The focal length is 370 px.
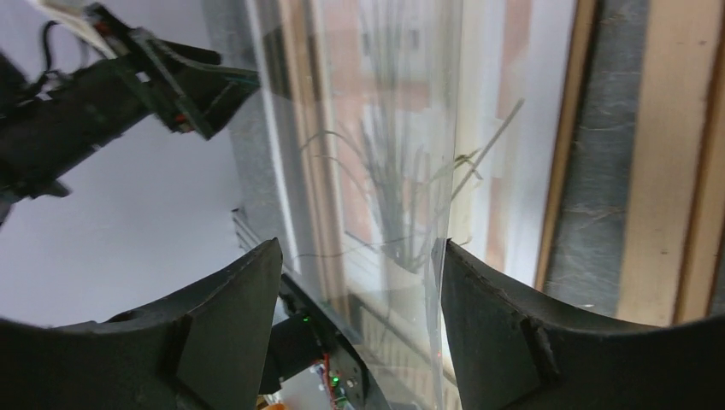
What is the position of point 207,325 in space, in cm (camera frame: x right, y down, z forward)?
(-3.3, 2.5, 7.8)

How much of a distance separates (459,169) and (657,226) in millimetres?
84

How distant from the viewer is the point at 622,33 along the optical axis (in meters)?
0.116

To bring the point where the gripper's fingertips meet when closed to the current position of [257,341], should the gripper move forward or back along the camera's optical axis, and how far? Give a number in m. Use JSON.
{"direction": "back", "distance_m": 0.034}

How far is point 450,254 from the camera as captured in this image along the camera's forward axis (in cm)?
12.4

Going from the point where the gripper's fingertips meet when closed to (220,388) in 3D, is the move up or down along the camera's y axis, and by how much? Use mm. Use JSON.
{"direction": "down", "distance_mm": 26}

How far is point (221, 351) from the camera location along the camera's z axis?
3.40 inches

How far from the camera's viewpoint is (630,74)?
4.63 inches

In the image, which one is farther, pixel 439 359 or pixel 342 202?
pixel 342 202

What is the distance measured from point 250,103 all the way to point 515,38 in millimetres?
336

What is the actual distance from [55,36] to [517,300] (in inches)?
23.60

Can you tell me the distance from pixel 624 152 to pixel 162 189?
2.031ft

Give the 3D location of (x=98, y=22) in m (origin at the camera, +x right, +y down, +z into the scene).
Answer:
(-0.198, -0.139, 0.276)

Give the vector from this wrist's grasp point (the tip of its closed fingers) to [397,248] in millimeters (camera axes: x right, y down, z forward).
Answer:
(27, 13, 105)

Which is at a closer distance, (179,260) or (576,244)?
(576,244)

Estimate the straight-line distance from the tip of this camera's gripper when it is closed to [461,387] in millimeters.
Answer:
63

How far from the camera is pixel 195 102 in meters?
0.317

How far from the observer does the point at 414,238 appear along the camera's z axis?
0.776ft

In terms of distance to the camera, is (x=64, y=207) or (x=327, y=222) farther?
(x=64, y=207)

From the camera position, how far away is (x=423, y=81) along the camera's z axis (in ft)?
0.618

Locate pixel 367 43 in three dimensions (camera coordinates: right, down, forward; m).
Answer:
(0.004, -0.096, 0.216)

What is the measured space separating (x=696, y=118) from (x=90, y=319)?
0.749m

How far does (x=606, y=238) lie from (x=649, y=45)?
0.068 meters

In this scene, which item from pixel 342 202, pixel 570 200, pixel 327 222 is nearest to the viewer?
pixel 570 200

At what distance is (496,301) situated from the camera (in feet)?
0.278

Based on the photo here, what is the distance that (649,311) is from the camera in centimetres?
13.4

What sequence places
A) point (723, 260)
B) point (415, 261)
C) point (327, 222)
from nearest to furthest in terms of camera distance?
point (723, 260) → point (415, 261) → point (327, 222)
